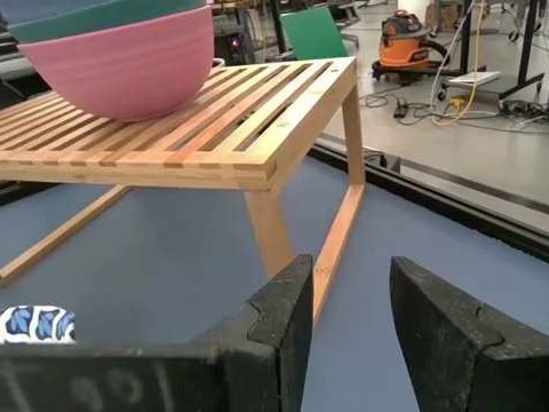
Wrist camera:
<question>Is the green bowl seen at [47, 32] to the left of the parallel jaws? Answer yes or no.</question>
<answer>yes</answer>
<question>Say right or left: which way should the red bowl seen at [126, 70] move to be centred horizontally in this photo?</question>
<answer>right</answer>
